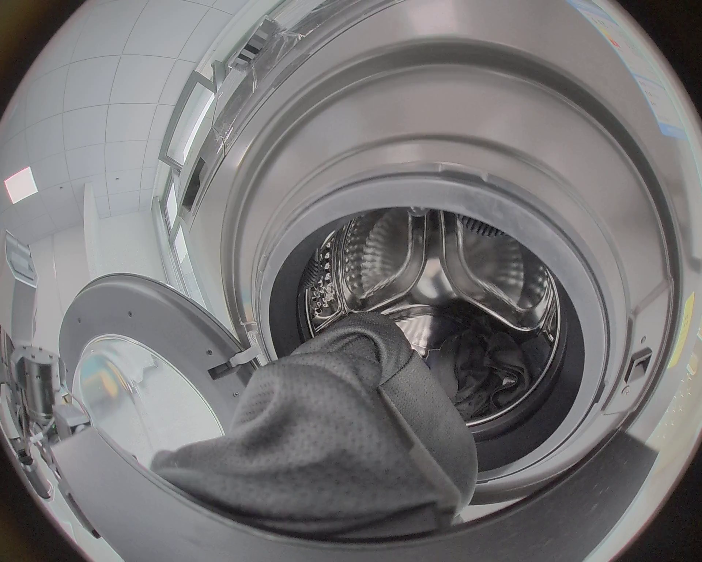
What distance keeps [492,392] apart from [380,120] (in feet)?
1.179

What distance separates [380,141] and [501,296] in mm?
376

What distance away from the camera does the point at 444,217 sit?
335 millimetres

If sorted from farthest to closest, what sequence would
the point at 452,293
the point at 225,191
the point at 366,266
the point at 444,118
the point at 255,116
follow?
the point at 366,266 > the point at 452,293 > the point at 225,191 > the point at 255,116 > the point at 444,118

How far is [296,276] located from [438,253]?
277 mm

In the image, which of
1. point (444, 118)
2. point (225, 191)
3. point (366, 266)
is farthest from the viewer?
point (366, 266)

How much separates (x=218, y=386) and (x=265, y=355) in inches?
3.17

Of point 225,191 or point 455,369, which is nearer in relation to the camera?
point 225,191

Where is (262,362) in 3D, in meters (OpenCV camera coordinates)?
(-0.130, 0.119, 0.248)

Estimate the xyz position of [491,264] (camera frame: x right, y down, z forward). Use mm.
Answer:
(269, -30, 314)

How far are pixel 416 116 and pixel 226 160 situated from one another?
0.184m

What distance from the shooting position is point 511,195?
0.222 feet

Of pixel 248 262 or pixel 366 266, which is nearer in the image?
pixel 248 262

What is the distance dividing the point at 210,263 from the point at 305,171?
22.5 centimetres

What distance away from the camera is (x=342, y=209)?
0.112m

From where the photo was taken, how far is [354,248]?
466 mm

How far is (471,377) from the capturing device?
247mm

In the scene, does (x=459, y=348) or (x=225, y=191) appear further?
(x=459, y=348)

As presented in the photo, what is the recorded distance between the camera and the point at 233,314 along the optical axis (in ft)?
0.805

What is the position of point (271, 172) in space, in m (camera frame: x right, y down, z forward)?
(-0.066, -0.088, 0.136)

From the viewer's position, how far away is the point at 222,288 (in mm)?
245

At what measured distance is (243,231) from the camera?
17.9 cm

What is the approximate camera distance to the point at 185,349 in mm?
189
